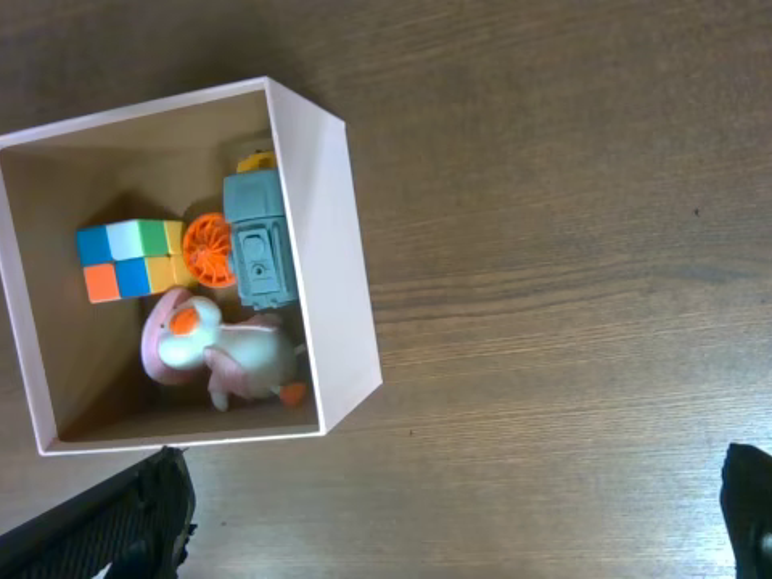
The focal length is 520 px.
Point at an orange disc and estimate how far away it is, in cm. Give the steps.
Pixel: (206, 238)
Opposite edges: (203, 215), (211, 287)
Apparent size = √((211 − 203)² + (287 − 215)²) = 72 px
Physical size ≈ 5.0 cm
Distance from the camera = focal length × physical size ÷ apparent size = 520 × 5.0 ÷ 72 = 36.1 cm
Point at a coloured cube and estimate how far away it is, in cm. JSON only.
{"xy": [102, 282], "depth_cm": 34.7}
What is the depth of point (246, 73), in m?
0.372
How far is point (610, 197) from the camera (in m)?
0.334
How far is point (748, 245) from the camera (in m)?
0.322
